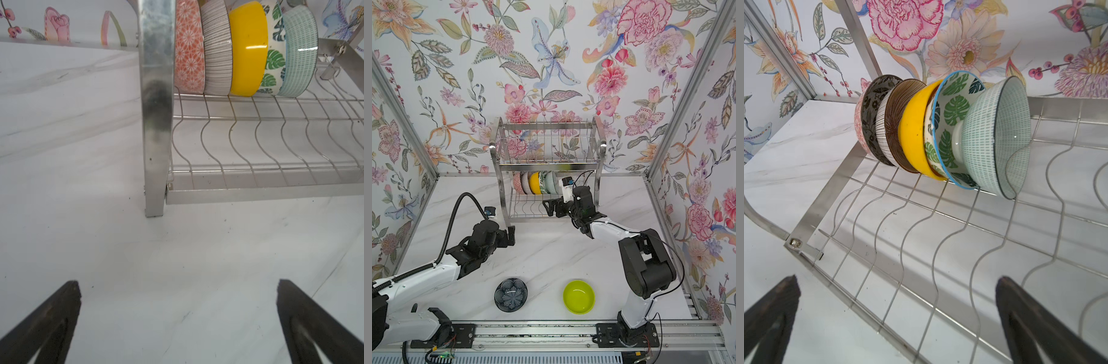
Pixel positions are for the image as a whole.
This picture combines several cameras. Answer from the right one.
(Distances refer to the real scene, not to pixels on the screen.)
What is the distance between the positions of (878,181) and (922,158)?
0.477 ft

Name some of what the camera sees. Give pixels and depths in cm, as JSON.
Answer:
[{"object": "pale mint bowl", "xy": [988, 141], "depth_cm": 17.5}]

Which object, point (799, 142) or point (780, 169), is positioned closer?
point (780, 169)

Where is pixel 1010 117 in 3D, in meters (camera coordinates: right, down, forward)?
(0.092, -0.068, 0.244)

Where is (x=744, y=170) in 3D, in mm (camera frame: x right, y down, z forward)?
(-482, -29, 473)

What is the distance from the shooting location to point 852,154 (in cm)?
29.5

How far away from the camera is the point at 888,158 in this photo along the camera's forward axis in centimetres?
24.9

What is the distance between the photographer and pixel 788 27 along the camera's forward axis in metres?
0.466

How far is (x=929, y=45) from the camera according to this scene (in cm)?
36.4

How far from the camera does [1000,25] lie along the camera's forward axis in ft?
0.997

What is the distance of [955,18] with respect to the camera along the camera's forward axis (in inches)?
12.50

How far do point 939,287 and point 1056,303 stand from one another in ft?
0.344

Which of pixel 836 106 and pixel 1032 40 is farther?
pixel 836 106

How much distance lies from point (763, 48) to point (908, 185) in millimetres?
594

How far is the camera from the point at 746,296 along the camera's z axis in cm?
27.9

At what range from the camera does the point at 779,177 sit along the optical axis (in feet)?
1.383

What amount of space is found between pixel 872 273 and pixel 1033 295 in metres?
0.175

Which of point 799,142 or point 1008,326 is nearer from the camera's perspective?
point 1008,326
